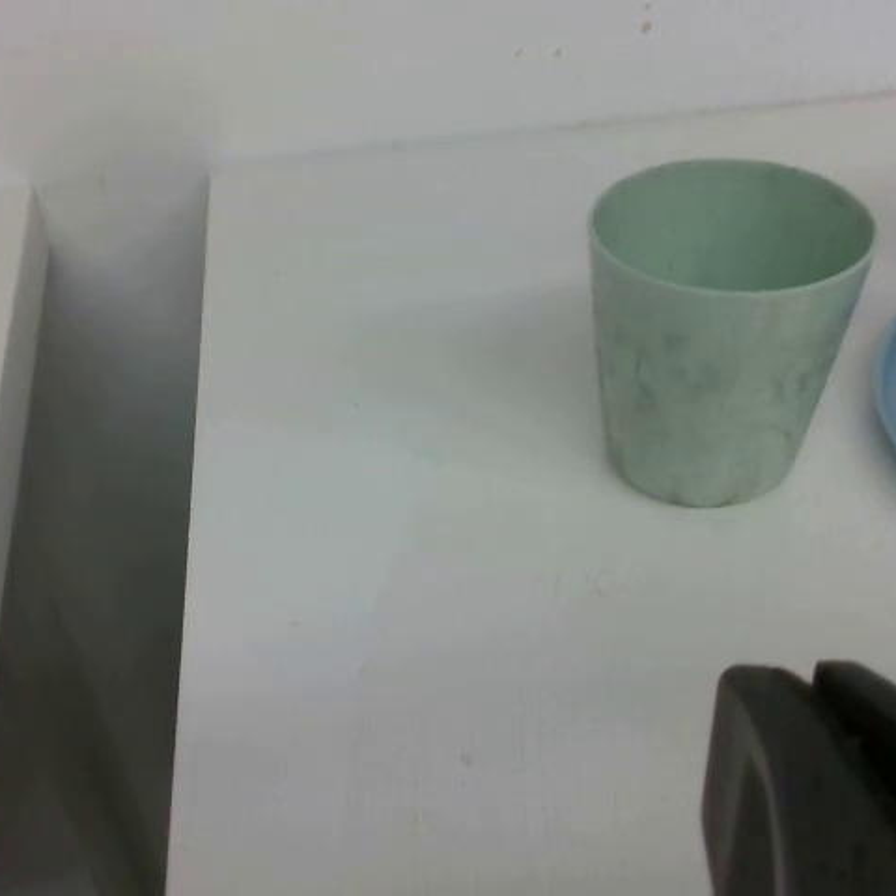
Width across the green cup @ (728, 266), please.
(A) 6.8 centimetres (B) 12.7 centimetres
(A)
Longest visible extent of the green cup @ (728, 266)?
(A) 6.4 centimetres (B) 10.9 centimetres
(B)
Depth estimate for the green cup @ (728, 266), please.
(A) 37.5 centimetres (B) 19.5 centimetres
(A)
